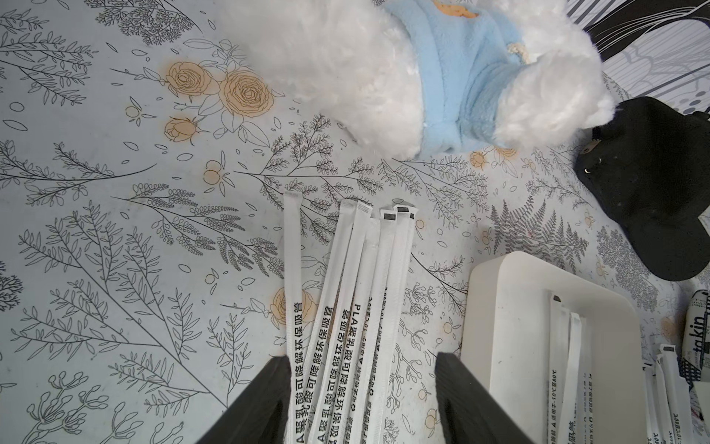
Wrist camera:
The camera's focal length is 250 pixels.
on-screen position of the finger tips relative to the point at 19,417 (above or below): above
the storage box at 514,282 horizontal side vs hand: right
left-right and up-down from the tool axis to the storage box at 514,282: right: 15.6 centimeters, then down: 7.6 centimeters
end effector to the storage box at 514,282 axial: 13.8 centimeters
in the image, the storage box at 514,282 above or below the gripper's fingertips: above
